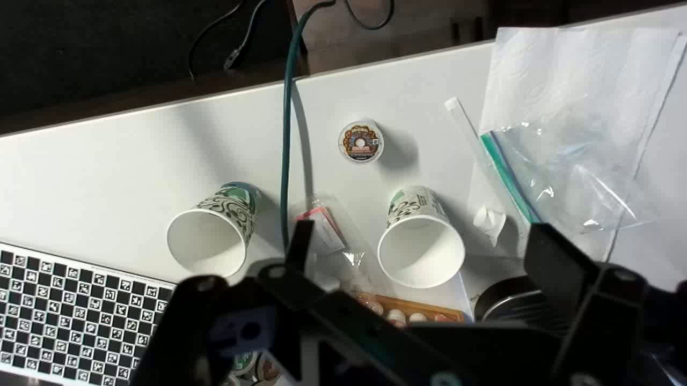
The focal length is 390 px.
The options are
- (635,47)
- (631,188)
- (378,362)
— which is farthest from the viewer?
(631,188)

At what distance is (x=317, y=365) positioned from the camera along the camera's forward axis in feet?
0.327

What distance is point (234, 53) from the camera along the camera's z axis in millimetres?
1268

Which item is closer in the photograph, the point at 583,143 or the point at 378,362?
the point at 378,362

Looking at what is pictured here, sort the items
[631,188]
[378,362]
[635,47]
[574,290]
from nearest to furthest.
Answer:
[378,362] < [574,290] < [635,47] < [631,188]

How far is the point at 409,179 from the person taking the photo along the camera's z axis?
49.0cm

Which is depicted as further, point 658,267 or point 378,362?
point 658,267

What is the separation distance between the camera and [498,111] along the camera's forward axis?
0.442 metres

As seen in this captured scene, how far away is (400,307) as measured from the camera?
0.565 meters

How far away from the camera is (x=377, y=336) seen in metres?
0.083

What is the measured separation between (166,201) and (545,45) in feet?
1.625

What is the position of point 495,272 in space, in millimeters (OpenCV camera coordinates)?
(201, 106, 534)

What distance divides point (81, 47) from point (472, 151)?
139.3 cm

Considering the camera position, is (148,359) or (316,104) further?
(316,104)

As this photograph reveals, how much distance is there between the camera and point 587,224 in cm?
48.6

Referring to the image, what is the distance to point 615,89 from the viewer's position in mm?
424

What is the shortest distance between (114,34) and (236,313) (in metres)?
1.477

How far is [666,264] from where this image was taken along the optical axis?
50.6 cm

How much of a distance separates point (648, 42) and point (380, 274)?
40.2 centimetres

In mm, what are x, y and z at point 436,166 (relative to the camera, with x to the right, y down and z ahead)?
(110, -34, 479)

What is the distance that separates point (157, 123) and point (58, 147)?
5.80 inches

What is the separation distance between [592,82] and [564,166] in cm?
9.5

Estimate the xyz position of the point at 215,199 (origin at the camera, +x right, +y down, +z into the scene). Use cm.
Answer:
(-15.3, 0.6, 45.9)
